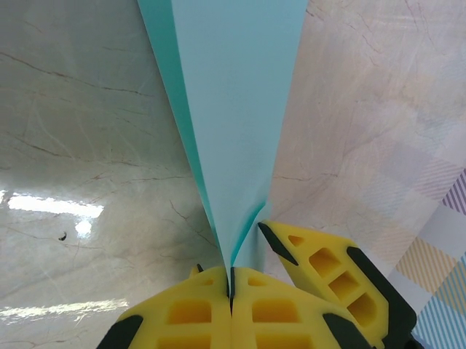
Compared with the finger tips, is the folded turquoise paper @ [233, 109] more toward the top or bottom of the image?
The folded turquoise paper @ [233, 109] is nearer the top of the image than the finger tips.
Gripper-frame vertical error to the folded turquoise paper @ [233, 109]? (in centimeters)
It's 4.4 centimeters up.
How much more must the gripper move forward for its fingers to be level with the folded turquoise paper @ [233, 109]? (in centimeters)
5.5 centimeters from the fingertips.
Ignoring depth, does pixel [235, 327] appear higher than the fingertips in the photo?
No.
